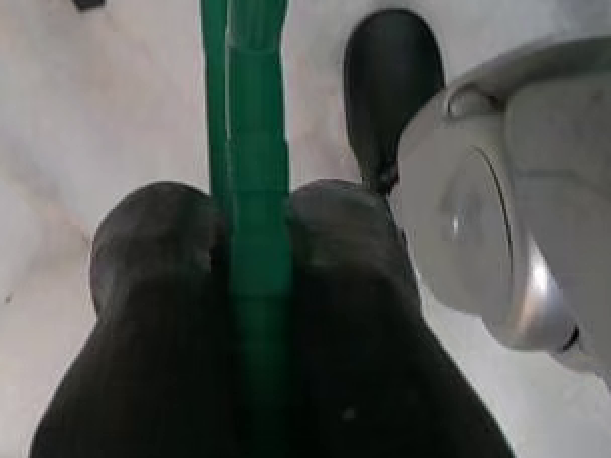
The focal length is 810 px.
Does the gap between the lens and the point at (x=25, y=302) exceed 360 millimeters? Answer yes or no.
yes
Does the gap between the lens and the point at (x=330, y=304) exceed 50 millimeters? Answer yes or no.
yes
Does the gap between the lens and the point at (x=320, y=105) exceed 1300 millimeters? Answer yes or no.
no
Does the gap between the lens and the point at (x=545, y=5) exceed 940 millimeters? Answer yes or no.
no
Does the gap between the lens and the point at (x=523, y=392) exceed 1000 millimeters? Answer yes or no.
no
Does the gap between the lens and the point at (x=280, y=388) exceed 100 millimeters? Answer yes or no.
no
